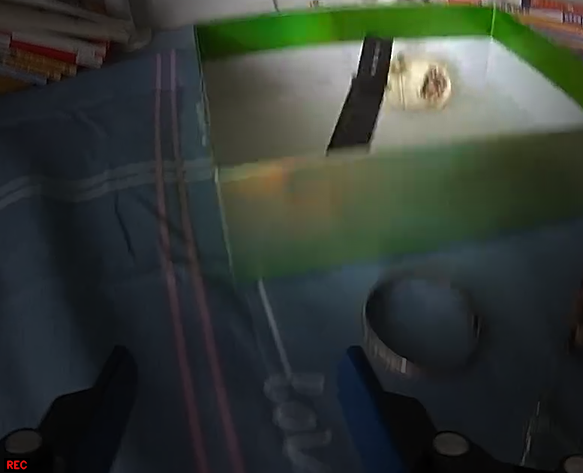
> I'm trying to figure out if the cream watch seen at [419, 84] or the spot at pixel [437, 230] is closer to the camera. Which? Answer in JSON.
{"estimate": "spot at pixel [437, 230]"}
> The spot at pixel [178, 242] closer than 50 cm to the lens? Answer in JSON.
{"estimate": true}
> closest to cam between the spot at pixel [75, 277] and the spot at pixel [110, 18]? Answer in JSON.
{"estimate": "spot at pixel [75, 277]"}
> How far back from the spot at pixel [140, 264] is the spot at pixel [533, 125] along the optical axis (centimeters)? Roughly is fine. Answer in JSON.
{"estimate_cm": 9}
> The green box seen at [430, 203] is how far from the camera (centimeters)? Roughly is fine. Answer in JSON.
{"estimate_cm": 22}
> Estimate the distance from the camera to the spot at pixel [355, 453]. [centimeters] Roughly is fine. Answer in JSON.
{"estimate_cm": 17}
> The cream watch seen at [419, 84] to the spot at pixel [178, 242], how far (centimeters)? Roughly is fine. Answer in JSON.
{"estimate_cm": 21}
